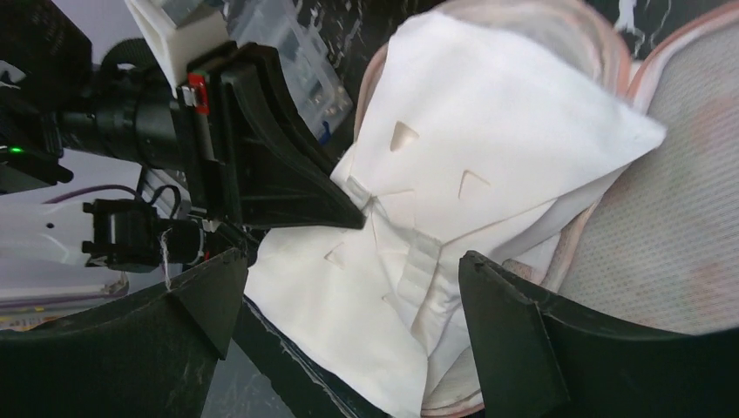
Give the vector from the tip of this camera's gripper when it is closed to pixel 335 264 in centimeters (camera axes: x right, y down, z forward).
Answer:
(-1.7, 1.9, 12.1)

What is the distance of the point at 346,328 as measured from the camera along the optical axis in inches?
10.73

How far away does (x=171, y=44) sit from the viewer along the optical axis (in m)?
0.172

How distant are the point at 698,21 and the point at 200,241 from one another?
545mm

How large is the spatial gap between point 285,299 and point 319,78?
208 millimetres

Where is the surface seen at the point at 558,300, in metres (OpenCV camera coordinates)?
(0.045, 0.021, 0.091)

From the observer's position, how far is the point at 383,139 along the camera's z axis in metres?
0.233

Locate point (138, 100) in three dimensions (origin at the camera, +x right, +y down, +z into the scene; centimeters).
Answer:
(-13.0, -6.3, 20.9)

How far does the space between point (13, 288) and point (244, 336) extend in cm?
52.7

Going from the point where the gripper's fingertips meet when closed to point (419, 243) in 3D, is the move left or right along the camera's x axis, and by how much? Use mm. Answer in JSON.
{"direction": "right", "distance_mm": 38}

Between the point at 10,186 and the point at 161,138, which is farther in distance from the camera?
the point at 10,186

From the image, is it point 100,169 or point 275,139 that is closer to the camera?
point 275,139

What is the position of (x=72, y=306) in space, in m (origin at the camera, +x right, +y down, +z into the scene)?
(-0.585, 0.185, 0.734)

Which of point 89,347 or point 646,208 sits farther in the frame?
point 646,208

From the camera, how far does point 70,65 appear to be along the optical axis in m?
0.192

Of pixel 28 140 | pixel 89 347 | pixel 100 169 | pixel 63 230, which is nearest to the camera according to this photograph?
pixel 89 347

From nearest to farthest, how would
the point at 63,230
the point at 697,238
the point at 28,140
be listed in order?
the point at 697,238 → the point at 28,140 → the point at 63,230

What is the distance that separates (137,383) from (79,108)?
0.202 metres

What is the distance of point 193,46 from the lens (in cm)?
18.5

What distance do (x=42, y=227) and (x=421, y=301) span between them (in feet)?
1.360

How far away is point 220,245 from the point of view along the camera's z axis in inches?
20.58

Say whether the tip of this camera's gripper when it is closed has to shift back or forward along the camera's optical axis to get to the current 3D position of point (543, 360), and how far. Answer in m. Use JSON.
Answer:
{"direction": "back", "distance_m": 0.070}

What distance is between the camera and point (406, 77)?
229 mm

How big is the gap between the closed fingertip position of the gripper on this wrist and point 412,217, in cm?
8.7

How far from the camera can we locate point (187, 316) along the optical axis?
99 millimetres

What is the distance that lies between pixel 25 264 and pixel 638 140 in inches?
35.45

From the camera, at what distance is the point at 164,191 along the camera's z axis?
0.661 m
